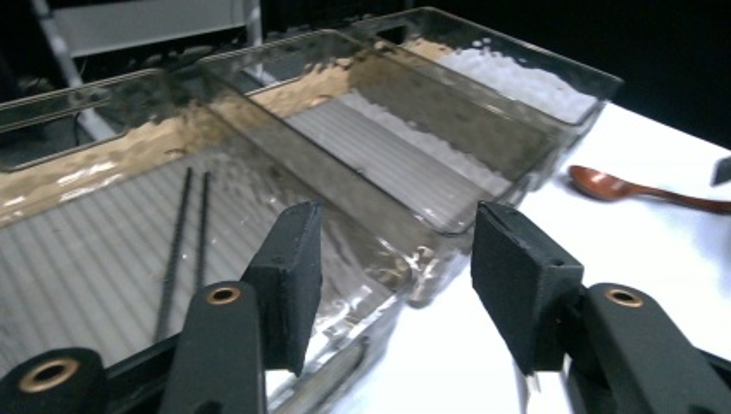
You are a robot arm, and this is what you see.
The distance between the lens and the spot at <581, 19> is 71 centimeters.
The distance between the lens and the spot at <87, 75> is 141 centimeters.
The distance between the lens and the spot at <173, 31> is 149 centimeters.
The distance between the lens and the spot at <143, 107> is 29 centimeters.
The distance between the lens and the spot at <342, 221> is 20 centimeters.
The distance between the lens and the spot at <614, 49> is 68 centimeters.
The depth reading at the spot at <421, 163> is 37 centimeters.
